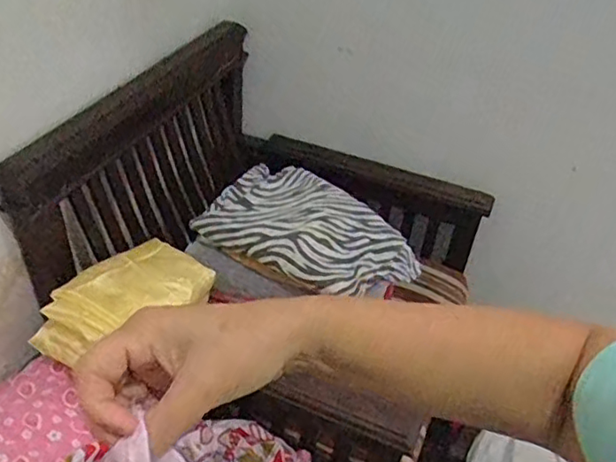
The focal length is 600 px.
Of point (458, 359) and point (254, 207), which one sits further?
point (254, 207)

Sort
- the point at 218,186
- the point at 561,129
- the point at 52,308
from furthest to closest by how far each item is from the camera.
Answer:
the point at 218,186 > the point at 561,129 > the point at 52,308

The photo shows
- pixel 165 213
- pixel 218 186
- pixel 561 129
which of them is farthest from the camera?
pixel 218 186

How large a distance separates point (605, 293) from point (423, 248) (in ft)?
1.38

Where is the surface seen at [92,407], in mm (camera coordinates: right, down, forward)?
(-101, 82, 281)

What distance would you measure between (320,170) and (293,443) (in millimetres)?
587

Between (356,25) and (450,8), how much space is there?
264mm

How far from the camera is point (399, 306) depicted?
34.9 centimetres

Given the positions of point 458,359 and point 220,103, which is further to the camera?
point 220,103

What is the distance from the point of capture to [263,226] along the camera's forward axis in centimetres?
98.0

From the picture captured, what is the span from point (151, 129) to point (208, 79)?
176 millimetres

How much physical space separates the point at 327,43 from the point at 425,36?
251mm

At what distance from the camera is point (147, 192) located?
1.09m

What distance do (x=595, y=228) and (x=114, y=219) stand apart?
92.1 cm

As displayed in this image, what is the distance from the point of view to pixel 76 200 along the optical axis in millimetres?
941

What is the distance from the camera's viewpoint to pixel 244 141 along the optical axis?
131.1cm

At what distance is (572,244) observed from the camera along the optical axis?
1.26 metres

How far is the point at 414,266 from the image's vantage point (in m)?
1.03

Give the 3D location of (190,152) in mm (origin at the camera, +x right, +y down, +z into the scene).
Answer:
(-231, -154, 1188)

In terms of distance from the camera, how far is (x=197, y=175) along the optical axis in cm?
121.3

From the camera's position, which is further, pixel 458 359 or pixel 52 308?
pixel 52 308

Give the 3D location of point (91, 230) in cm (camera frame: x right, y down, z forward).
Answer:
(-35.5, -0.1, 98.9)

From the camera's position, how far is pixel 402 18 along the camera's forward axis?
3.225ft
